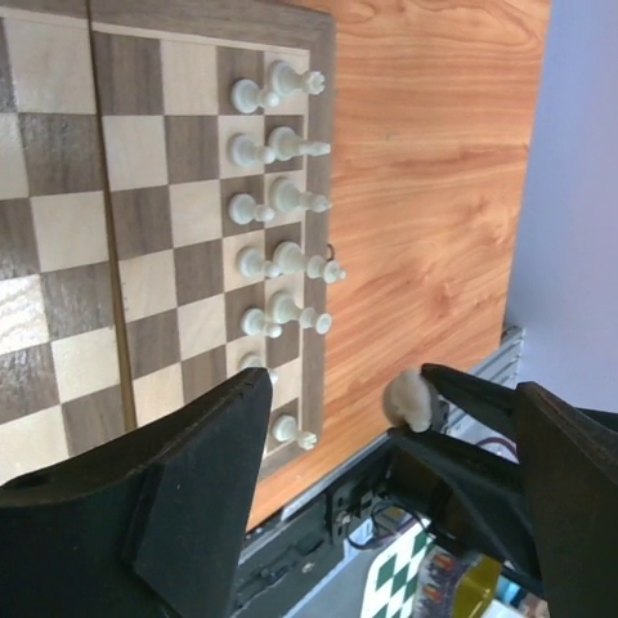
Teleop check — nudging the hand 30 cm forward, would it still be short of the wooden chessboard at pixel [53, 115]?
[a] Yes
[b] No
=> [b]
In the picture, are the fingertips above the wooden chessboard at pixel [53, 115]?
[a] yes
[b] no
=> [b]
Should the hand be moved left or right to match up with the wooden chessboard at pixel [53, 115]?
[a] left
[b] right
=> [a]
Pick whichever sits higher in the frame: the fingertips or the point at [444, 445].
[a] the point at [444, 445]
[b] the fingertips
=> [b]
